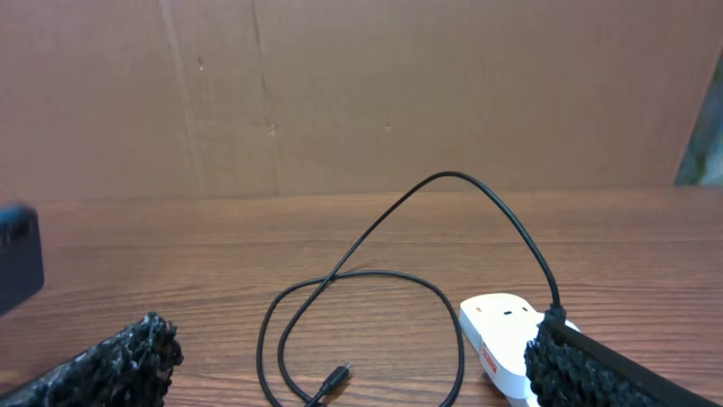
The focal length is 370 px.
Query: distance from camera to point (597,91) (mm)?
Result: 545 mm
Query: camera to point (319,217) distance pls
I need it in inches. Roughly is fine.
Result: 22 in
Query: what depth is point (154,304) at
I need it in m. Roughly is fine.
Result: 0.40 m
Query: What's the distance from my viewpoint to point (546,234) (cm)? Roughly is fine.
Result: 48 cm
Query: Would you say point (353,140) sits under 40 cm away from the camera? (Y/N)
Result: N
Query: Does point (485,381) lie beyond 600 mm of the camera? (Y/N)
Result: N
